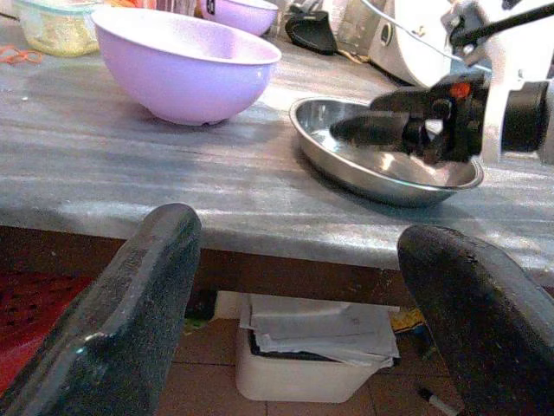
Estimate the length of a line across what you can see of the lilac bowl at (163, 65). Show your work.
Physical span ≈ 12.1 cm
Opposite edges: (99, 49), (263, 90)
Apparent span = √((263 - 99)² + (90 - 49)²) = 169 px
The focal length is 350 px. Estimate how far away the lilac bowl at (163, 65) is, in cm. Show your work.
Depth = focal length × physical span / apparent span = 350 × 12.1 / 169 = 25.1 cm
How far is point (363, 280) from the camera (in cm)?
23.4
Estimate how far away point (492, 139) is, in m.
0.218
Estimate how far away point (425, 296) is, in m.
0.090
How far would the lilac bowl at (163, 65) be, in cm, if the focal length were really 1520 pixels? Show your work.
Depth = focal length × physical span / apparent span = 1520 × 12.1 / 169 = 108.8 cm
